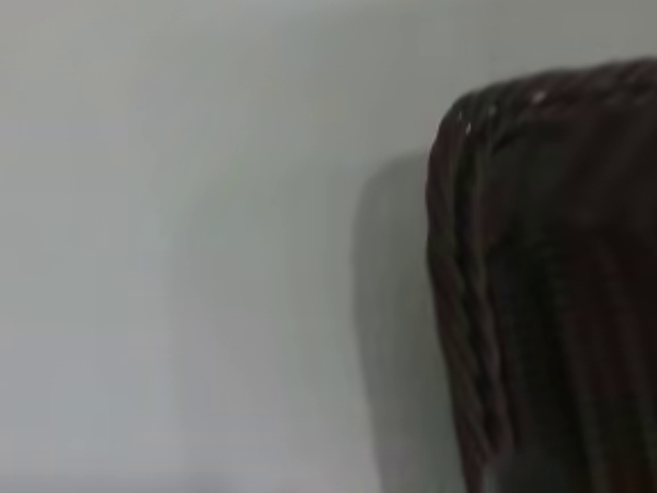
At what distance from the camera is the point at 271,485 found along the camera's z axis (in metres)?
0.481

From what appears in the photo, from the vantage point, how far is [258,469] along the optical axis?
48.2 cm

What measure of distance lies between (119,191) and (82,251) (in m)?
0.025

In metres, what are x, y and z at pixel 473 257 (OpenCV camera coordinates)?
(0.043, 0.003, 0.408)

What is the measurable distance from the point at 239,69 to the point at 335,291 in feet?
0.302

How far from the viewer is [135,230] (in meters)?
0.498

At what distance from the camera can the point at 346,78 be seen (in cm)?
52.3

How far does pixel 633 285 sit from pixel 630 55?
9.4cm

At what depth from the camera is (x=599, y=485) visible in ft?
1.600

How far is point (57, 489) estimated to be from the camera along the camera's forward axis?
47.2cm

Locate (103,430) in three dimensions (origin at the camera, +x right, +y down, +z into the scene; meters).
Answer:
(-0.078, 0.064, 0.479)

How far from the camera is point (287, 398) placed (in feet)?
1.607

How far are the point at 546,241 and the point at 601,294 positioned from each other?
27 mm

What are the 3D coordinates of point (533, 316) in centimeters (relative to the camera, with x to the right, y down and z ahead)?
(7.3, 2.5, 49.8)

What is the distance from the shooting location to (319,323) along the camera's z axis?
498 mm

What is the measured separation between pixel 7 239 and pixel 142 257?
0.048 m

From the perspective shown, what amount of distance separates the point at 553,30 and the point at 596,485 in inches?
6.84

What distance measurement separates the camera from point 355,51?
0.526 m
